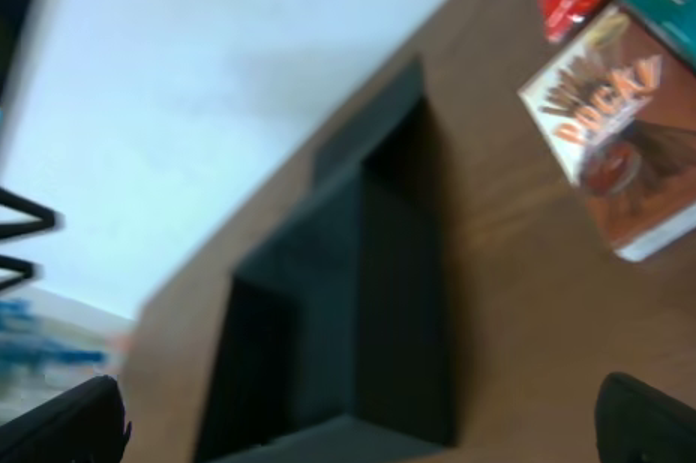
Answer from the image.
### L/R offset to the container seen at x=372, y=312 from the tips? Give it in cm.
right by 1.1

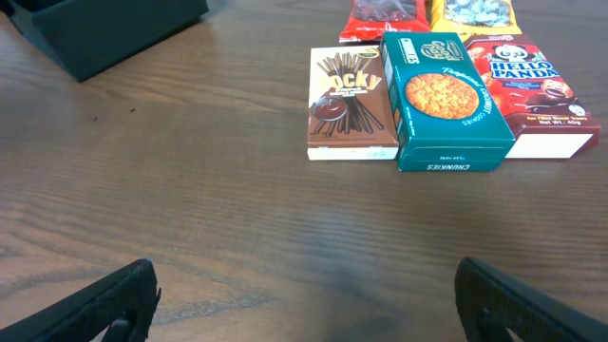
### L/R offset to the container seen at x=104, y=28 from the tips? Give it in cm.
left by 22.2

